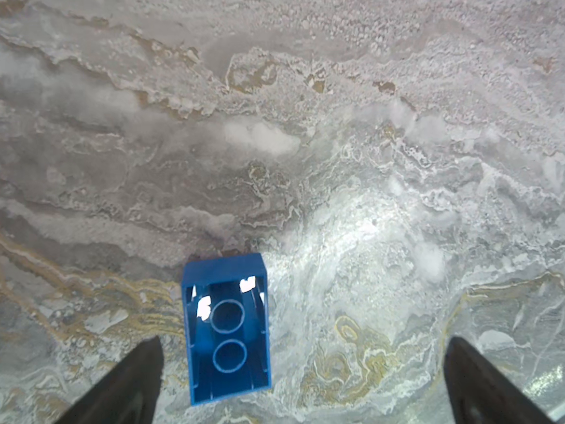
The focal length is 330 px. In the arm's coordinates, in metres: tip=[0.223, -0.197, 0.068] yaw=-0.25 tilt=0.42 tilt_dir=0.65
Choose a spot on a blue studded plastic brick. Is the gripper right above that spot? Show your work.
Blue studded plastic brick: at (225, 285)
Spot straight below the gripper: (265, 268)
Error right in the picture ≈ -0.018 m
Error up in the picture ≈ 0.004 m
Picture right, in the arm's axes = (cos(yaw), sin(yaw)) = (cos(-0.25), sin(-0.25)) = (0.969, -0.247)
Picture up, in the arm's axes = (-sin(yaw), cos(yaw)) = (0.247, 0.969)
Move = error right * picture right + error up * picture up = -0.018 * (0.969, -0.247) + 0.004 * (0.247, 0.969) = (-0.016, 0.008) m
Target = tip + move = (0.223, -0.197) + (-0.016, 0.008) = (0.207, -0.189) m
Distance to move = sqrt((-0.016)^2 + 0.008^2) = 0.018 m
Lined up (within 0.02 m)? 0.018 < 0.02, so yes
